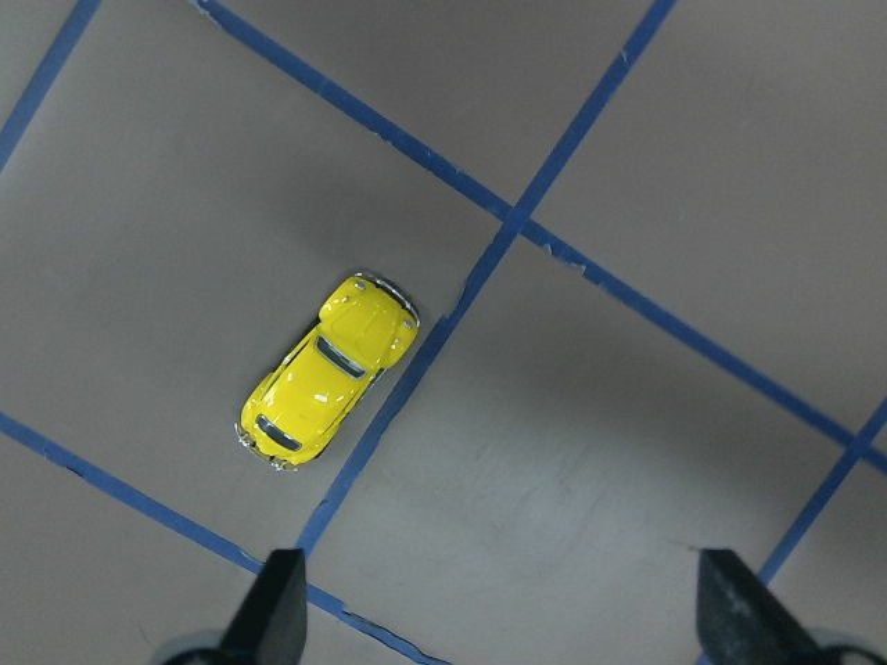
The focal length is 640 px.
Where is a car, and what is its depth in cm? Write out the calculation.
Position in the image: (365, 329)
Endpoints: (260, 457), (397, 286)
Size in the image = √((397 − 260)² + (457 − 286)²) = 219 px
Physical size ≈ 11.4 cm
Distance = focal length × physical size ÷ size in the image = 640 × 11.4 ÷ 219 = 33.3 cm
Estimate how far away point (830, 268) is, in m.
0.356
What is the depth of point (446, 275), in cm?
34.6
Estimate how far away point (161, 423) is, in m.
0.349
